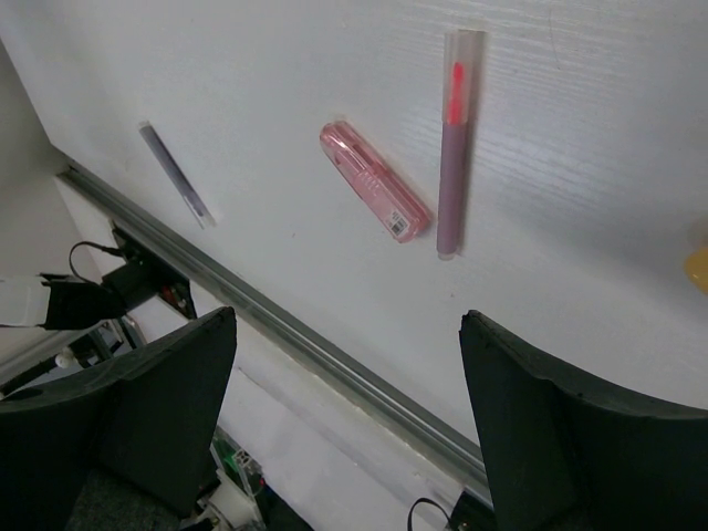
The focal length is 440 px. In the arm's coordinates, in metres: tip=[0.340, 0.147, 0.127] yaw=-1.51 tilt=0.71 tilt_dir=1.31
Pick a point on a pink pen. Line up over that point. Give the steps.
Pink pen: at (460, 41)
Going straight down, the gripper lands at: (495, 194)
Offset right in the image ≈ -0.027 m
Offset up in the image ≈ 0.068 m
Image right, in the arm's axes = (cos(yaw), sin(yaw)) = (cos(-1.51), sin(-1.51)) = (0.061, -0.998)
Image up, in the arm's axes = (-sin(yaw), cos(yaw)) = (0.998, 0.061)
Move = offset right × image right + offset up × image up = -0.027 × (0.061, -0.998) + 0.068 × (0.998, 0.061) = (0.066, 0.031) m
Target = tip + move = (0.340, 0.147) + (0.066, 0.031) = (0.406, 0.178) m
Length of the move = √(0.066² + 0.031²) = 0.073 m
Lined up to begin with (within 0.02 m)? 0.073 ≥ 0.02, so no
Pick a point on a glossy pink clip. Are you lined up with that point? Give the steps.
Glossy pink clip: at (402, 212)
Going straight down, the gripper lands at: (495, 194)
Offset right in the image ≈ -0.048 m
Offset up in the image ≈ -0.024 m
Image right, in the arm's axes = (cos(yaw), sin(yaw)) = (cos(-1.51), sin(-1.51)) = (0.061, -0.998)
Image up, in the arm's axes = (-sin(yaw), cos(yaw)) = (0.998, 0.061)
Move = offset right × image right + offset up × image up = -0.048 × (0.061, -0.998) + (-0.024) × (0.998, 0.061) = (-0.027, 0.046) m
Target = tip + move = (0.340, 0.147) + (-0.027, 0.046) = (0.313, 0.193) m
Length of the move = √((-0.027)² + 0.046²) = 0.053 m
Lined up (within 0.02 m)? 0.053 ≥ 0.02, so no
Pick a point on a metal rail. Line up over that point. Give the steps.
Metal rail: at (438, 441)
Going straight down, the gripper lands at: (495, 194)
Offset right in the image ≈ -0.009 m
Offset up in the image ≈ -0.256 m
Image right, in the arm's axes = (cos(yaw), sin(yaw)) = (cos(-1.51), sin(-1.51)) = (0.061, -0.998)
Image up, in the arm's axes = (-sin(yaw), cos(yaw)) = (0.998, 0.061)
Move = offset right × image right + offset up × image up = -0.009 × (0.061, -0.998) + (-0.256) × (0.998, 0.061) = (-0.256, -0.007) m
Target = tip + move = (0.340, 0.147) + (-0.256, -0.007) = (0.084, 0.140) m
Length of the move = √((-0.256)² + (-0.007)²) = 0.256 m
Lined up to begin with (within 0.02 m)? 0.256 ≥ 0.02, so no
